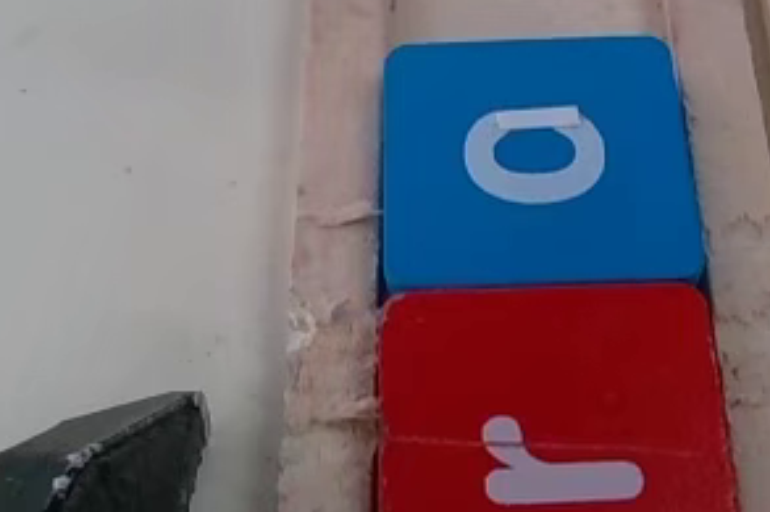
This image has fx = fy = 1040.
Is the blue block @ (534, 156) more than 0.01 m wide from edge to edge? Answer yes or no.
yes
Move the blue block @ (534, 156), not the camera: which way, horizontally, gets it centred in the image?
left
